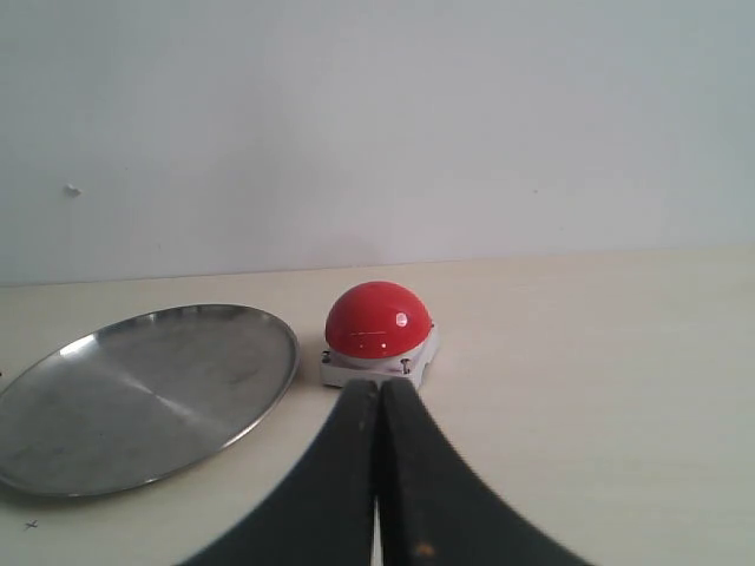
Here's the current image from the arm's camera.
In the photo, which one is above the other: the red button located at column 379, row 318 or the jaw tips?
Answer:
The red button located at column 379, row 318.
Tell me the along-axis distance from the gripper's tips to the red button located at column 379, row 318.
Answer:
318 millimeters.
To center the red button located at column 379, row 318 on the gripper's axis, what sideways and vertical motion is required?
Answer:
Right 6 millimeters / down 135 millimeters.
